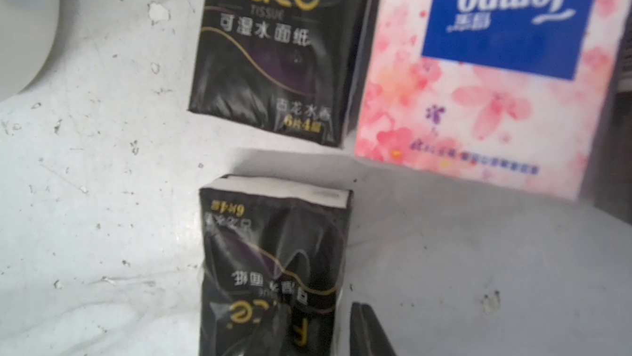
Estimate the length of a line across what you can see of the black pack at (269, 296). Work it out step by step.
True size ~ 4.1 cm
Endpoints: (202, 290), (337, 303)
Apparent size = sqrt((337 - 202)**2 + (303 - 290)**2) = 136 px
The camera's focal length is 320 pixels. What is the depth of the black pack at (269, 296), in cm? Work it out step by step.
Distance from the camera = focal length * true size / apparent size = 320 * 4.1 / 136 = 9.6 cm
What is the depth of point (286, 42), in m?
0.084
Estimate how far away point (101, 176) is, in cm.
12.7
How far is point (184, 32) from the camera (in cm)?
11.4
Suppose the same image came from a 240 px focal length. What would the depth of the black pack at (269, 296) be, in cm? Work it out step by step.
Distance from the camera = focal length * true size / apparent size = 240 * 4.1 / 136 = 7.2 cm
